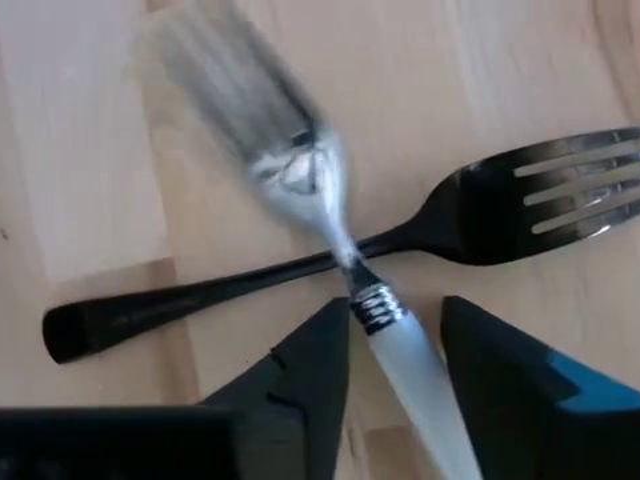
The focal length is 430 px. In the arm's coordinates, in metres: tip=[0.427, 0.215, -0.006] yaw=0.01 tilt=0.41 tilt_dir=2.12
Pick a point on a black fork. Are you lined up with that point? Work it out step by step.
Black fork: at (235, 294)
Where the gripper would land: (404, 313)
Offset right in the image ≈ -0.044 m
Offset up in the image ≈ 0.004 m
Image right, in the arm's axes = (cos(yaw), sin(yaw)) = (cos(0.01), sin(0.01)) = (1.000, 0.010)
Image up, in the arm's axes = (-sin(yaw), cos(yaw)) = (-0.010, 1.000)
Move = offset right × image right + offset up × image up = -0.044 × (1.000, 0.010) + 0.004 × (-0.010, 1.000) = (-0.044, 0.004) m
Goal = tip + move = (0.427, 0.215) + (-0.044, 0.004) = (0.383, 0.219) m
Distance to move = √((-0.044)² + 0.004²) = 0.044 m
Lined up (within 0.02 m)? 0.044 ≥ 0.02, so no
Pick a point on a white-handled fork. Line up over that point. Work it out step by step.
White-handled fork: at (396, 354)
Where the gripper would land: (404, 313)
Offset right in the image ≈ 0.000 m
Offset up in the image ≈ -0.006 m
Image right, in the arm's axes = (cos(yaw), sin(yaw)) = (cos(0.01), sin(0.01)) = (1.000, 0.010)
Image up, in the arm's axes = (-sin(yaw), cos(yaw)) = (-0.010, 1.000)
Move = offset right × image right + offset up × image up = 0.000 × (1.000, 0.010) + (-0.006) × (-0.010, 1.000) = (0.000, -0.006) m
Goal = tip + move = (0.427, 0.215) + (0.000, -0.006) = (0.427, 0.209) m
Distance to move = √(0.000² + (-0.006)²) = 0.006 m
Lined up before moving (within 0.02 m)? 0.006 < 0.02, so yes
